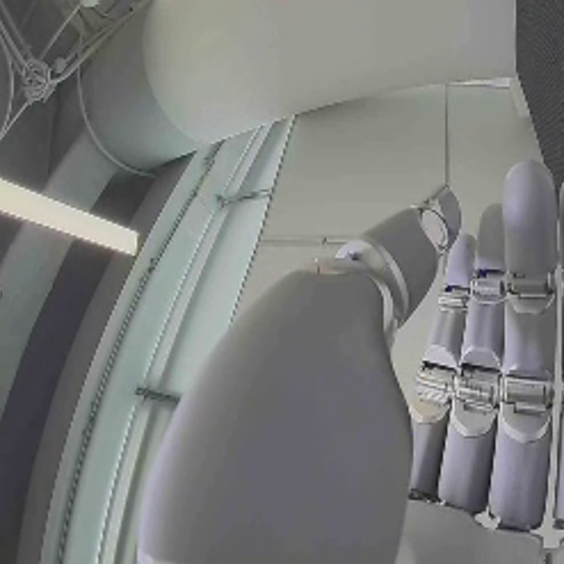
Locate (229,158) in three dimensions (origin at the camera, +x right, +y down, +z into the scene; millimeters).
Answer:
(-412, -727, 2320)

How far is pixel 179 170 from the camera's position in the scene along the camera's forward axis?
76.38 inches

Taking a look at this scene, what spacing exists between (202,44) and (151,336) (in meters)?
1.20

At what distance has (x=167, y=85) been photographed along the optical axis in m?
1.49

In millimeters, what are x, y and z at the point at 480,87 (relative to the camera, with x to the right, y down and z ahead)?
(994, -881, 1331)

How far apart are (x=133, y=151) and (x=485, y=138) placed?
1972mm

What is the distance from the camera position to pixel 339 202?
139.8 cm

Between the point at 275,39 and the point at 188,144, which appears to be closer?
the point at 275,39

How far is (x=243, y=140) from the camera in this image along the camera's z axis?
2.43 meters

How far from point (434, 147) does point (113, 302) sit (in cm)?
161.8

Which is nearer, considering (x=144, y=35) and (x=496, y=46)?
(x=496, y=46)

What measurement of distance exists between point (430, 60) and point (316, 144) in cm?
76.7

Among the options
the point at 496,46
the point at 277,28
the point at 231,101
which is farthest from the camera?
the point at 231,101

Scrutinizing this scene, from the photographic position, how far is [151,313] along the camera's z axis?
1.73 m

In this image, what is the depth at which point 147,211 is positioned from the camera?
1.81 metres

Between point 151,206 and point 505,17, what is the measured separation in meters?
1.88

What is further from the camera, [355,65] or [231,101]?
[231,101]

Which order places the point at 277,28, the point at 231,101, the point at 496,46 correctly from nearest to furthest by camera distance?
the point at 496,46
the point at 277,28
the point at 231,101

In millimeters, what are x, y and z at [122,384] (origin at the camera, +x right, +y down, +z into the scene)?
(-833, 386, 1506)

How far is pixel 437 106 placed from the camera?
1.41m

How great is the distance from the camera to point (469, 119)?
1.27 metres

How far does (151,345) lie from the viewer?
1.70m

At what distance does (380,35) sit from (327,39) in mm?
212
